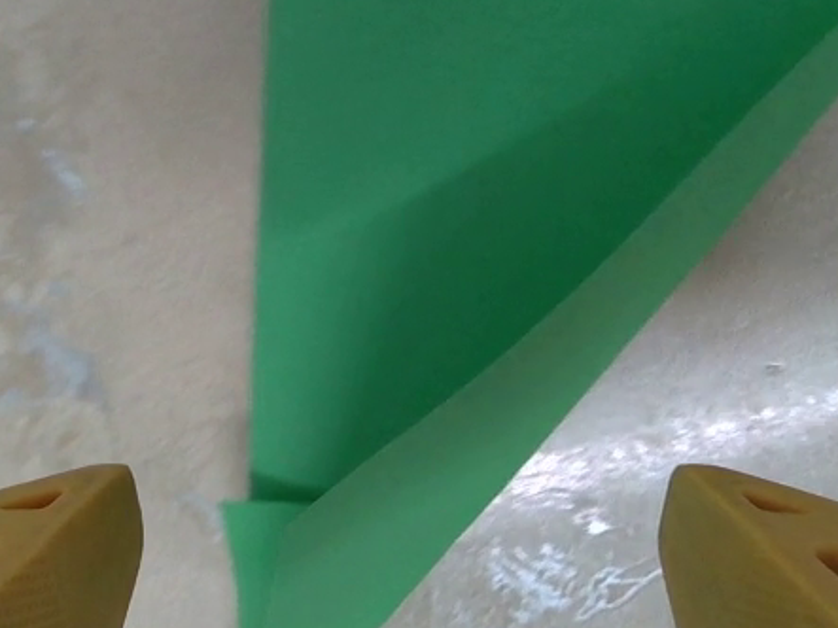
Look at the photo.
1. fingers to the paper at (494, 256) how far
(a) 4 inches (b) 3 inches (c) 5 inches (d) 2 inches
d
